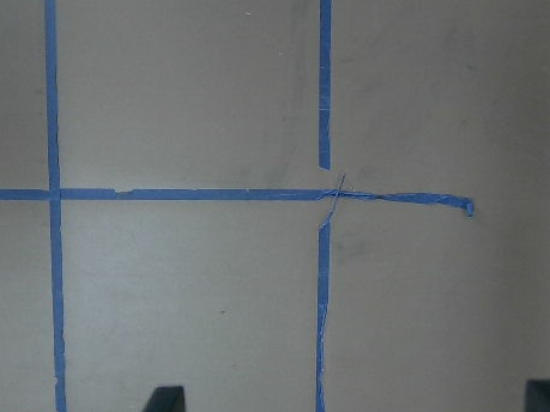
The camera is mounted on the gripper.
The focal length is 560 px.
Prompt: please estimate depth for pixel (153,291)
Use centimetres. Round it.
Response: Pixel (153,291) sits about 52cm away.

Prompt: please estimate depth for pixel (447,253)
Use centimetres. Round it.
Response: Pixel (447,253) sits about 50cm away.

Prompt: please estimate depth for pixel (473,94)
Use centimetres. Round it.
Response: Pixel (473,94) sits about 48cm away.

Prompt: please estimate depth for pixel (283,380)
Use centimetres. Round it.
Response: Pixel (283,380) sits about 52cm away.

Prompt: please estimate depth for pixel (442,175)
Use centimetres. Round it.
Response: Pixel (442,175) sits about 49cm away.

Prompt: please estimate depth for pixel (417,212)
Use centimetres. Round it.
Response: Pixel (417,212) sits about 50cm away.

